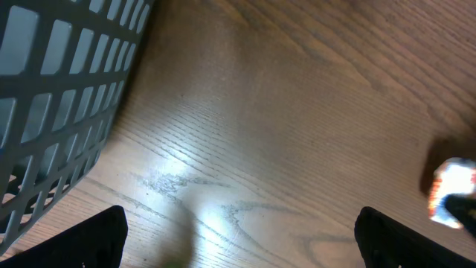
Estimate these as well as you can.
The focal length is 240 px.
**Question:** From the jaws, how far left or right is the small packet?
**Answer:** 257 mm to the right

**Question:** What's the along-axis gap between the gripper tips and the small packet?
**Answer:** 164 mm

